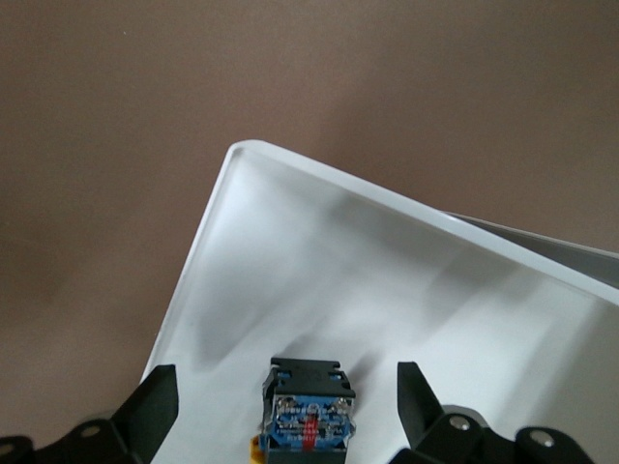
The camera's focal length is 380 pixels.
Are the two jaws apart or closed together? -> Apart, with a gap between them
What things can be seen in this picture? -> White tray, small black and blue part with red and yellow-orange bits, black gripper fingers, brown surface
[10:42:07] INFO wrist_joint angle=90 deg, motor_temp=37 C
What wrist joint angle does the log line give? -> The log line gives a wrist joint angle of 90 degrees.
Would the button @ [308, 411] be more than 200 mm from the camera in this shot? Reply YES or NO. -> NO
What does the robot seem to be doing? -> It seems to be picking up or putting down a small part in a white tray.
